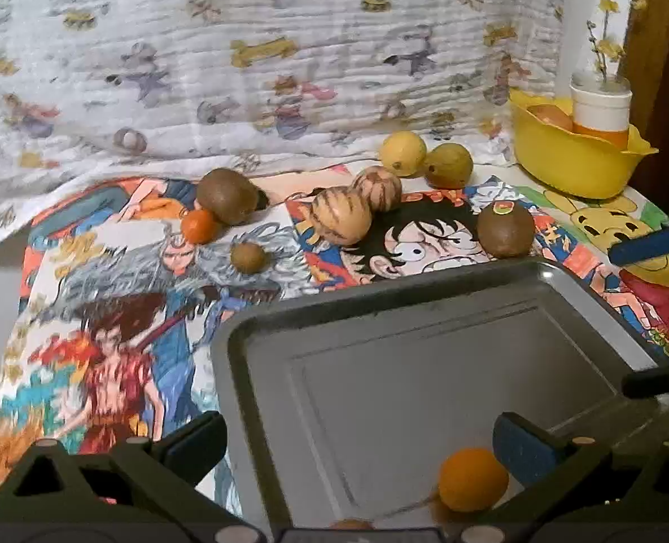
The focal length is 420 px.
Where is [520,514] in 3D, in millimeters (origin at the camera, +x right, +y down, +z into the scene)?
(32, 42, 59)

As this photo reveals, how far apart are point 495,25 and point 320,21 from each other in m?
0.233

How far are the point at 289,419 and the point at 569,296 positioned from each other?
257 mm

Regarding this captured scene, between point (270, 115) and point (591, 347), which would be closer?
point (591, 347)

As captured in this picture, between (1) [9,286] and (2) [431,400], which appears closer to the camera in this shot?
(2) [431,400]

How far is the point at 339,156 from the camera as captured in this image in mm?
505

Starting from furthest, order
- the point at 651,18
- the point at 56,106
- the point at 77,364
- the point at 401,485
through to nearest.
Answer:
the point at 651,18 → the point at 56,106 → the point at 77,364 → the point at 401,485

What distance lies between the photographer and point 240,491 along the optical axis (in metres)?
0.182

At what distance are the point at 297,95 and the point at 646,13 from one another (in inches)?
20.58

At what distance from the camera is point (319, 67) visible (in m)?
0.432

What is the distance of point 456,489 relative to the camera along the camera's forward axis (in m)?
0.172

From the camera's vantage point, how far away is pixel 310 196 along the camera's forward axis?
456 millimetres

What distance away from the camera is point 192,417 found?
0.232 meters

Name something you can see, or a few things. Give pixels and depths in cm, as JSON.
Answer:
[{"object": "metal tray", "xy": [469, 318], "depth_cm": 30.4}, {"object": "patterned cloth", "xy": [187, 36], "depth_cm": 36.1}]

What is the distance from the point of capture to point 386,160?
1.589 ft

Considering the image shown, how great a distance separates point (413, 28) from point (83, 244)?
42.9 cm

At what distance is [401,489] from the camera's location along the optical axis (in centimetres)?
19.9

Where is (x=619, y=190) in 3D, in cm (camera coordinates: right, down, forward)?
(38.2, -12.0, 46.5)
